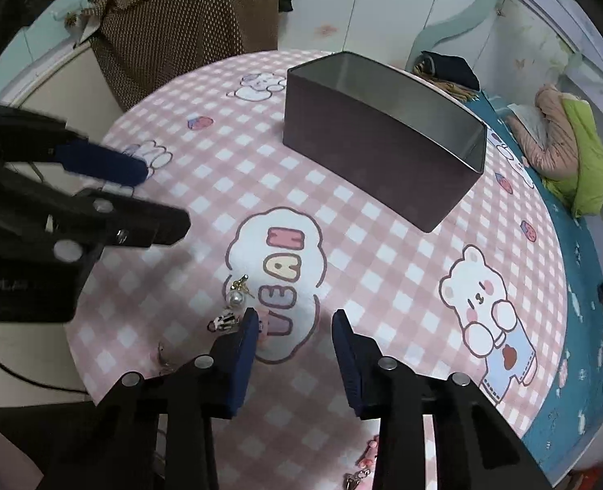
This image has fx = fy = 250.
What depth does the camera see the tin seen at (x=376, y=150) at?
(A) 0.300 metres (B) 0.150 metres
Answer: (B) 0.150 metres
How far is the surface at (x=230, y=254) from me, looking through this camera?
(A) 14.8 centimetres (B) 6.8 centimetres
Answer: (A) 14.8 centimetres
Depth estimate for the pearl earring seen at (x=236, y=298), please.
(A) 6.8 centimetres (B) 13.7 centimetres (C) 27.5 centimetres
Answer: (B) 13.7 centimetres
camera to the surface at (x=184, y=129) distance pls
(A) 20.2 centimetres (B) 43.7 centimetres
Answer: (A) 20.2 centimetres
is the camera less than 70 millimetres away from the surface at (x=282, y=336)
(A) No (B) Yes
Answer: (A) No
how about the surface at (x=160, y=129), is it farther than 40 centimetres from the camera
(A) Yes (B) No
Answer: (B) No
